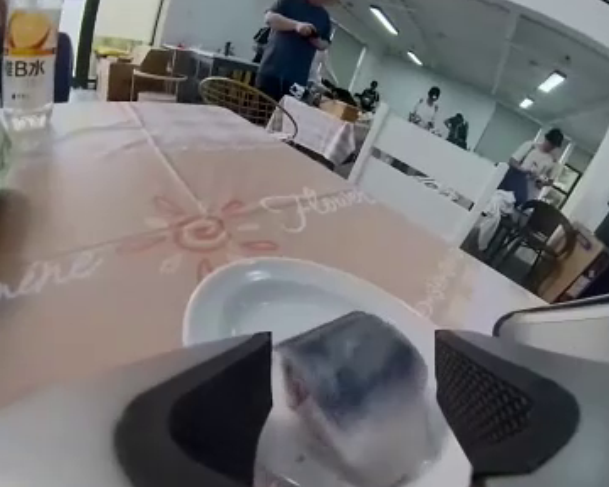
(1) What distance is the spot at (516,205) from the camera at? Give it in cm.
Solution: about 171 centimeters
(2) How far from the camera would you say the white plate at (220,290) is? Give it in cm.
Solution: about 14 centimeters
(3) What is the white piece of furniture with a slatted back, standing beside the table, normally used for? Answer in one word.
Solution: sitting
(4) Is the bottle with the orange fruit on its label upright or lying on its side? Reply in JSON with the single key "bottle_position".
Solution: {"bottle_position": "upright"}
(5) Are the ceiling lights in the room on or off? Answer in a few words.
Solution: They are on.
